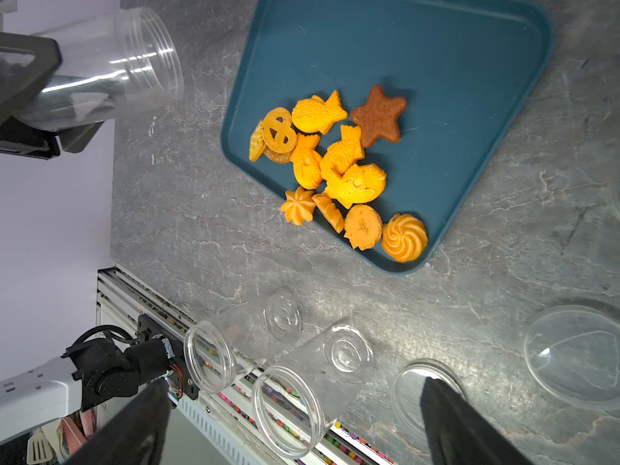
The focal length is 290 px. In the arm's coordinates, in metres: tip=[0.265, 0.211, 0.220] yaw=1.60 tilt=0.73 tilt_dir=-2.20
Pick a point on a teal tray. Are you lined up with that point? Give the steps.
Teal tray: at (439, 48)
Where the gripper would land if lowered vertically: (429, 284)
Offset right in the picture ≈ 0.005 m
Offset up in the picture ≈ 0.193 m
Picture right, in the arm's axes = (cos(yaw), sin(yaw)) = (cos(1.60), sin(1.60)) = (-0.029, 1.000)
Picture up, in the arm's axes = (-sin(yaw), cos(yaw)) = (-1.000, -0.029)
Move = offset right × picture right + offset up × picture up = 0.005 × (-0.029, 1.000) + 0.193 × (-1.000, -0.029) = (-0.193, -0.001) m
Target = tip + move = (0.265, 0.211) + (-0.193, -0.001) = (0.072, 0.210) m
Distance to move = √((-0.193)² + (-0.001)²) = 0.193 m
Lined up (within 0.02 m)? 0.193 ≥ 0.02, so no
